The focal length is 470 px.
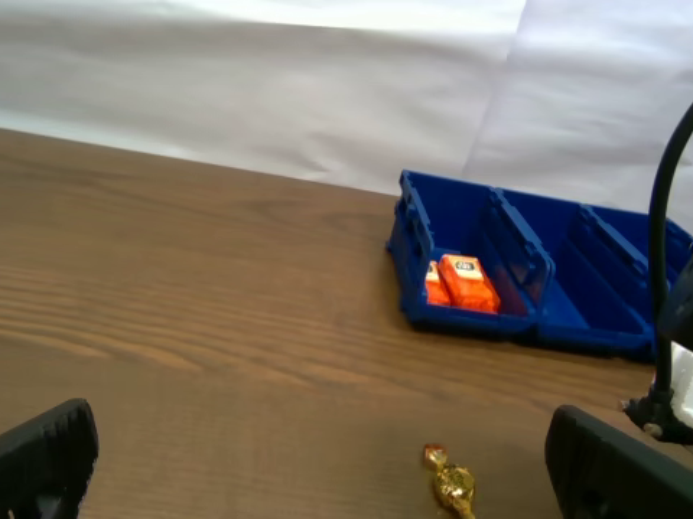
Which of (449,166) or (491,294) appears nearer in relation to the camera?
(491,294)

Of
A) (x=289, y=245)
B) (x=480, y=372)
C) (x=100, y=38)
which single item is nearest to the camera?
(x=480, y=372)

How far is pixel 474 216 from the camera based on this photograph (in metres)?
0.492

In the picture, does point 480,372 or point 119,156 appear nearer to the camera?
point 480,372

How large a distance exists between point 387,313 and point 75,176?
35.9cm

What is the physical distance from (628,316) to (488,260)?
0.395 ft

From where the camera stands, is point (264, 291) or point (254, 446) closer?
point (254, 446)

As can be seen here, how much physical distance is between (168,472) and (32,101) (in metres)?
0.497

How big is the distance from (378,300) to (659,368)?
22.6 cm

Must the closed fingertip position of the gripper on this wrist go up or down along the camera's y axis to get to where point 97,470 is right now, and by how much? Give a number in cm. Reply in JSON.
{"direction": "down", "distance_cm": 7.4}

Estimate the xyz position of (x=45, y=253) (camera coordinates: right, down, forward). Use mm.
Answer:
(-247, -5, 365)

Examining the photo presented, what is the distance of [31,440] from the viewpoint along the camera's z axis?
0.251 feet

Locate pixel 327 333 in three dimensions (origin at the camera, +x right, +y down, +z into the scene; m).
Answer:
(-0.016, 0.058, 0.364)

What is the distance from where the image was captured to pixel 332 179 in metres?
0.596

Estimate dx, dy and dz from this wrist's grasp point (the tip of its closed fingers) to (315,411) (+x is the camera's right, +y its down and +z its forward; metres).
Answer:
(-0.013, 0.061, 0.201)

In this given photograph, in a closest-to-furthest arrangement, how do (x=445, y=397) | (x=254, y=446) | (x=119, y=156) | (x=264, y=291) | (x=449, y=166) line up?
1. (x=254, y=446)
2. (x=445, y=397)
3. (x=264, y=291)
4. (x=119, y=156)
5. (x=449, y=166)

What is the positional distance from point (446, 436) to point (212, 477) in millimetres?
150

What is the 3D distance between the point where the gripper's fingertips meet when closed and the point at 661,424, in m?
0.189

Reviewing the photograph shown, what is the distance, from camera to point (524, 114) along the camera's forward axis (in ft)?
1.854

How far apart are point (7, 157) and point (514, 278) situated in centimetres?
53.2

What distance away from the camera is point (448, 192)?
0.478 m

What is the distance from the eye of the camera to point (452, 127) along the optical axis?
56.7cm

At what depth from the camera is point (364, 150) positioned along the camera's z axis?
22.67 inches

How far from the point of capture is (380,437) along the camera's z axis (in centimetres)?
29.3

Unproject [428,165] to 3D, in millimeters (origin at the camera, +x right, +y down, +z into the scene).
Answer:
(100, -117, 591)

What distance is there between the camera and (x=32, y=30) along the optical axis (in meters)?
0.482

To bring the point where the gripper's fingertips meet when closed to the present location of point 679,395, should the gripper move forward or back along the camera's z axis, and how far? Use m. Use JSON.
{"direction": "forward", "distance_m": 0.115}
